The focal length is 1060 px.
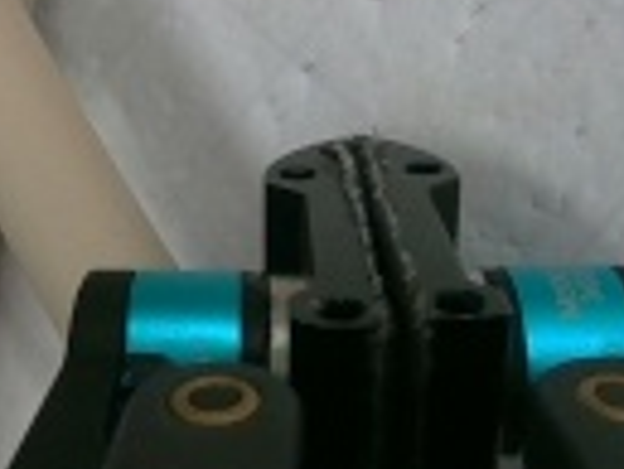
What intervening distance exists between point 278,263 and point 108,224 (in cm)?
1.6

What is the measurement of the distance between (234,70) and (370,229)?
0.137 feet

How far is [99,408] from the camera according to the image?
0.08 m

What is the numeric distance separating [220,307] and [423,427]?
0.02 meters

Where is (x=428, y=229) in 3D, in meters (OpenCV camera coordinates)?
(0.009, 0.000, 0.082)

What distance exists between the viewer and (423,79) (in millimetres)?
112

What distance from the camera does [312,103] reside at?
117 mm

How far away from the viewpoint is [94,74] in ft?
0.43

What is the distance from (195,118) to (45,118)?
29 mm

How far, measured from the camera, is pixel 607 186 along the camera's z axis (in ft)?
0.34

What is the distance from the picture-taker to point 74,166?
96 mm

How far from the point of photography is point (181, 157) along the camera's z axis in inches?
4.84

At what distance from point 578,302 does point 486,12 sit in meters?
0.04

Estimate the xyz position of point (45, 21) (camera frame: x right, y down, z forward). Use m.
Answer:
(-0.035, -0.028, 0.135)

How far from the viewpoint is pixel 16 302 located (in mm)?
130

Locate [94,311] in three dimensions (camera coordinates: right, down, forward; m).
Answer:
(-0.017, 0.006, 0.082)

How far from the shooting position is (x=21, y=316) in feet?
0.43
